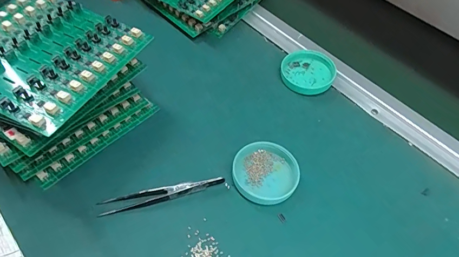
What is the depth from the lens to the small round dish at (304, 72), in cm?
43.6
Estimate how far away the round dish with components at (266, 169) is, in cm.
33.7
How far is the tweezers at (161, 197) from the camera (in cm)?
31.7
